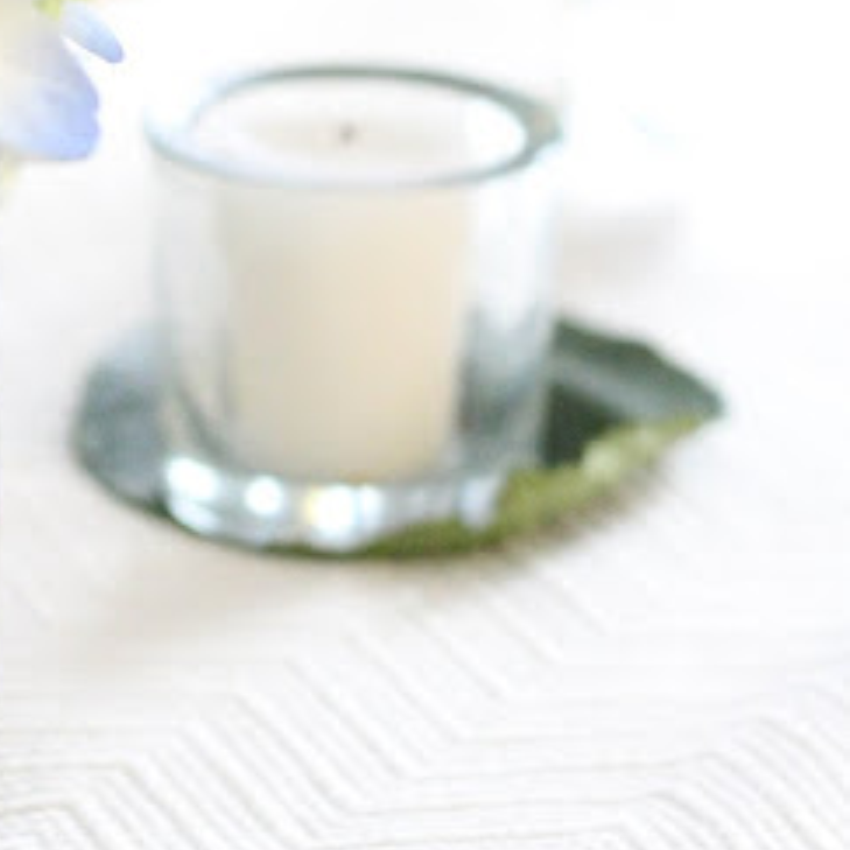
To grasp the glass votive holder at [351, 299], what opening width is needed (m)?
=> 0.057 metres.
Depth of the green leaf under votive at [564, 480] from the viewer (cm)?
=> 73.6 centimetres.
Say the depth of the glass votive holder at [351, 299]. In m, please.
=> 0.723 metres.
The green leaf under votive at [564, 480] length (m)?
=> 0.097 metres.
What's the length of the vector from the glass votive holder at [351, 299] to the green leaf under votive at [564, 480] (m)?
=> 0.044 metres.
